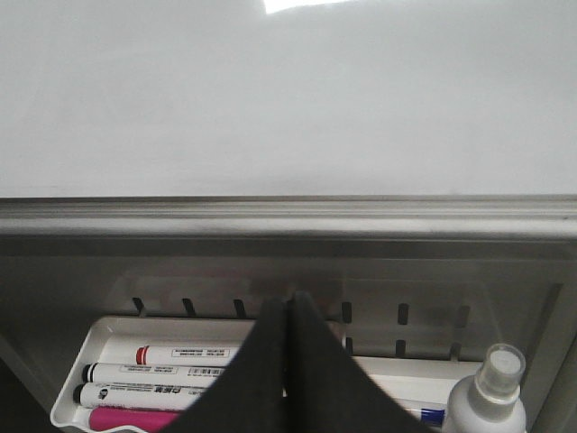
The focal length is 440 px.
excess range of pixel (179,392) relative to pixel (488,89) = 96 mm
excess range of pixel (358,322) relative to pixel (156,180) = 99 mm
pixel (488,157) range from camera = 212 mm
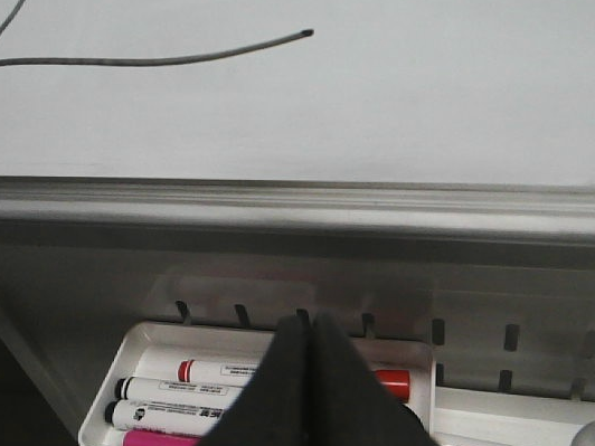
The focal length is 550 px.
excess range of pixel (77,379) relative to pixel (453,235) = 231 mm
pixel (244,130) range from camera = 235 mm
